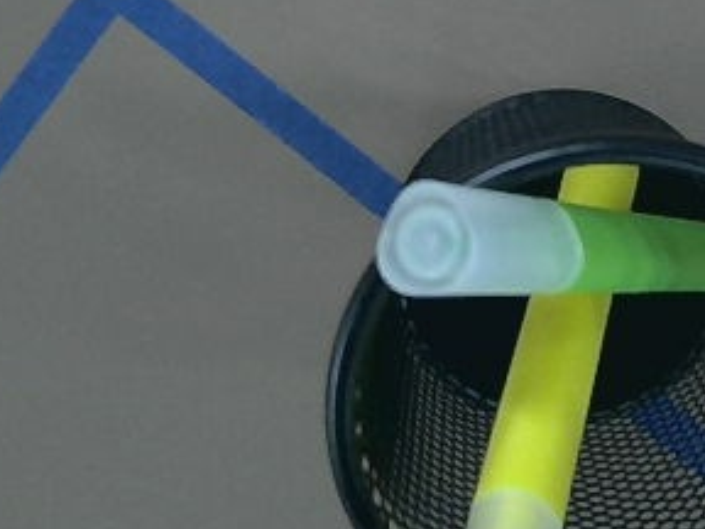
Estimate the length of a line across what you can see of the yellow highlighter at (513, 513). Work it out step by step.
Physical size ≈ 1.4 cm
Edges: (474, 505), (562, 524)
Size in pixels = √((562 − 474)² + (524 − 505)²) = 90 px
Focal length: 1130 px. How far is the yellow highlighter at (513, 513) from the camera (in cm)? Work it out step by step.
Depth = focal length × physical size / size in pixels = 1130 × 1.4 / 90 = 17.6 cm
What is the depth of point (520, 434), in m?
0.187
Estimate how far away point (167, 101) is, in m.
0.264
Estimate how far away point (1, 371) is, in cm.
27.6
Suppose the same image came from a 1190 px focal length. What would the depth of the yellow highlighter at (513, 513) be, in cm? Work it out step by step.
Depth = focal length × physical size / size in pixels = 1190 × 1.4 / 90 = 18.5 cm
